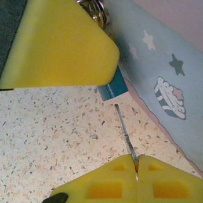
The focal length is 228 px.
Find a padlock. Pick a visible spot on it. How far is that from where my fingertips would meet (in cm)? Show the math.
Where the fingertips would meet: pixel (137, 168), depth ≈ 9.3 cm
Padlock: pixel (112, 86), depth ≈ 9.1 cm
Ahead = object depth − fingertip depth = 9.1 − 9.3 = -0.2 cm
Right of the fingertips ≈ -1.0 cm
Down from the fingertips ≈ -3.4 cm
Distance = √(ahead² + right² + down²) = √((-0.2)² + (-1.0)² + (-3.4)²) = 3.5 cm
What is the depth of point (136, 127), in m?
0.163
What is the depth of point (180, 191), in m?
0.073
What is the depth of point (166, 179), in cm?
7.2
